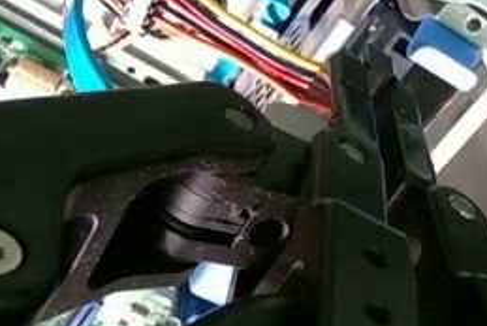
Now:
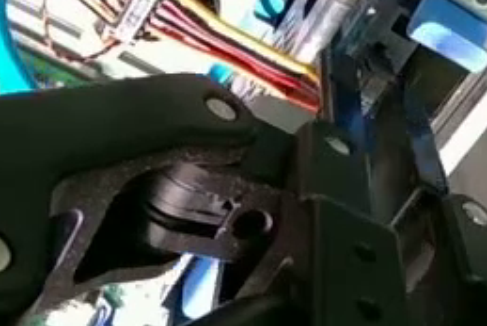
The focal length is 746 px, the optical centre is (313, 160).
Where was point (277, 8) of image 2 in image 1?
[282, 16]
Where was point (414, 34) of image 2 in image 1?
[412, 56]
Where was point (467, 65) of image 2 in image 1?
[456, 83]
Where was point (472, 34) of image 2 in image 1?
[462, 57]
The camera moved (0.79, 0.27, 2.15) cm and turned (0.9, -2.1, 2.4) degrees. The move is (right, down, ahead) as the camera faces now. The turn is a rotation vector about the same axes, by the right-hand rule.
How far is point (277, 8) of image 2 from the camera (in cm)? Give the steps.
Match in image 1: (282, 16)
Lens distortion: small
With the camera's turn undone = (282, 16) rotated by (-0.9, 2.1, -2.4) degrees = (304, 29)
Parallax in x = 304 - 277 = 27 px
Pixels from centre = 304 - 313 = -9 px
Depth = (focal length * move right - pixels from centre * move ahead) / parallax = (746 * 0.79 - (-9) * 2.15) / 27 = (589.34 - (-19.35)) / 27 = 608.69 / 27 = 22.5 cm
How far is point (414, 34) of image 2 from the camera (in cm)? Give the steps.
Match in image 1: (412, 56)
Lens distortion: small
With the camera's turn undone = (412, 56) rotated by (-0.9, 2.1, -2.4) degrees = (436, 63)
Parallax in y = 63 - 34 = 29 px
Pixels from centre = 63 - 160 = -97 px
Depth = (focal length * move down - pixels from centre * move ahead) / parallax = (746 * 0.27 - (-97) * 2.15) / 29 = (201.42 - (-208.55)) / 29 = 409.97 / 29 = 14.1 cm
